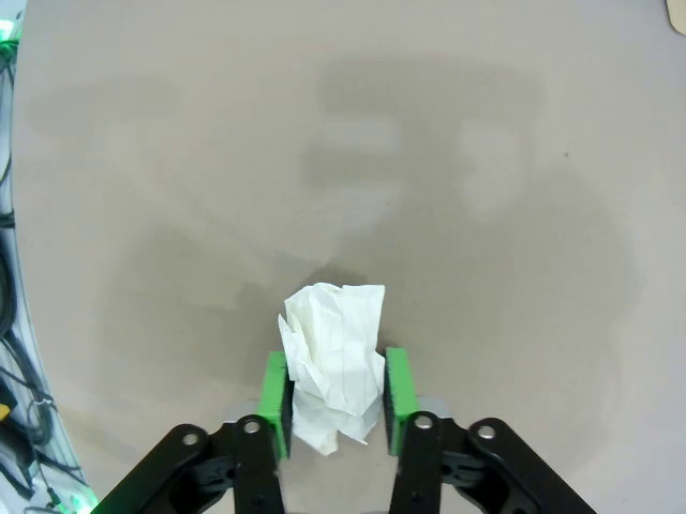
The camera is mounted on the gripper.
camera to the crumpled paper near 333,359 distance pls 124 mm.
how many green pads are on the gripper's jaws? two green pads
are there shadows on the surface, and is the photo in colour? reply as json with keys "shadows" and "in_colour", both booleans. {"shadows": true, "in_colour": true}
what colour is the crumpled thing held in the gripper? it's white.
